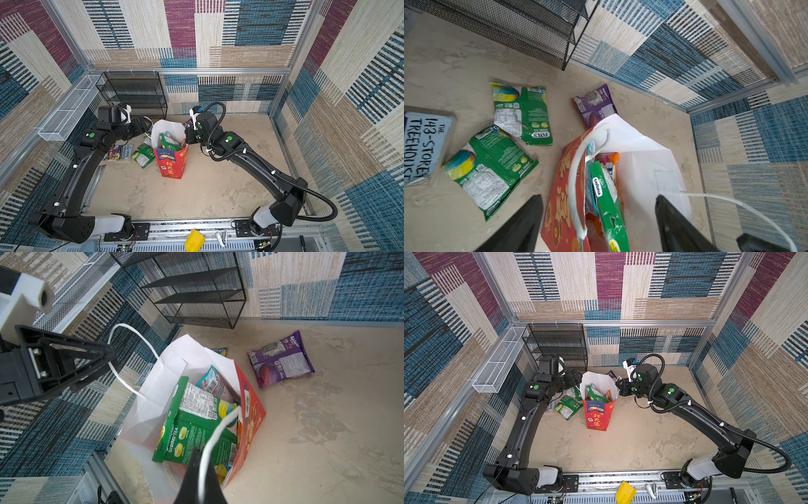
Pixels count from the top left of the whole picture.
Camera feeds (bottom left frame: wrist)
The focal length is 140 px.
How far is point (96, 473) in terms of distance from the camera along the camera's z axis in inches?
22.03

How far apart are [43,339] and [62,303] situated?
41.6 cm

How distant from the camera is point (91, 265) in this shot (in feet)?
1.466

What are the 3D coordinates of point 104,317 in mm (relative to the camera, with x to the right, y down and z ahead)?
(-367, -212, 545)

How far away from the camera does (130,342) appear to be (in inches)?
25.13

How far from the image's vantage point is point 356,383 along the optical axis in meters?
0.330

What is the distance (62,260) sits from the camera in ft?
1.410

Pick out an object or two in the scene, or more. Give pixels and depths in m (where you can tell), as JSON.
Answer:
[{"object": "purple pouch", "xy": [280, 358], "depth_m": 0.406}, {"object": "white cord handle", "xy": [220, 428]}, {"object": "green pouch", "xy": [192, 426], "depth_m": 0.236}]

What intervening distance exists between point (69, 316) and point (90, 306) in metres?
0.117

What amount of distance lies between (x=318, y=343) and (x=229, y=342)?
0.888ft

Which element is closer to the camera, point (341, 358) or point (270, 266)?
point (341, 358)

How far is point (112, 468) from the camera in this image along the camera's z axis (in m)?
0.536

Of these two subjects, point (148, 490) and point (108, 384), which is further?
point (108, 384)

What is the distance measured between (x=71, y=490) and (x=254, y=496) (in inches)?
28.57

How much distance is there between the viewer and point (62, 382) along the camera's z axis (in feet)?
0.501

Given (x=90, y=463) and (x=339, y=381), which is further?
(x=90, y=463)

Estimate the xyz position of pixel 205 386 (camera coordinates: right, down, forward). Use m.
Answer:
(0.011, 0.018, 0.281)

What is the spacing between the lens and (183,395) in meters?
0.245
